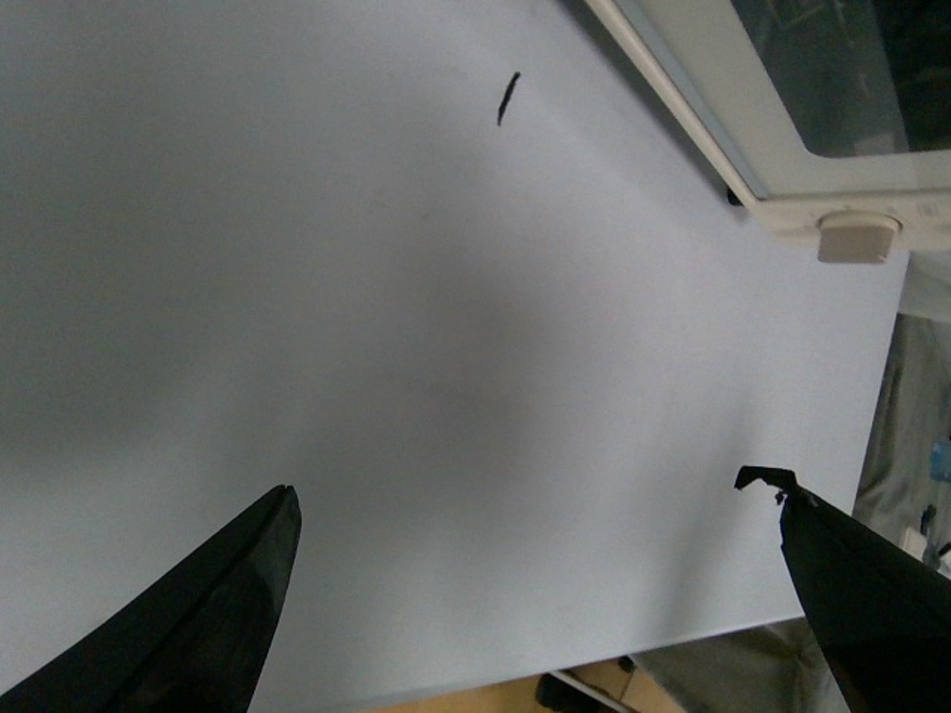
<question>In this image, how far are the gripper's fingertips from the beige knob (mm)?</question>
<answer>258</answer>
